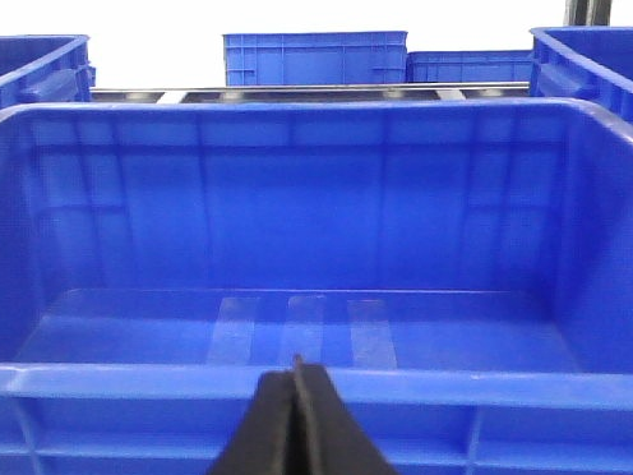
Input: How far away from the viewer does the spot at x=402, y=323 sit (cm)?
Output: 49.0
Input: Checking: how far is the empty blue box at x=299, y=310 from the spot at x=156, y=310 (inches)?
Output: 4.6
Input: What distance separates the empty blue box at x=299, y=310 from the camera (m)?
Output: 0.504
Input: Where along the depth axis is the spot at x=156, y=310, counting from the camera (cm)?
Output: 50.2
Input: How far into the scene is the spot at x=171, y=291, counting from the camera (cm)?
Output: 52.6
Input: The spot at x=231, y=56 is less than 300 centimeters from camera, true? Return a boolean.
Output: true
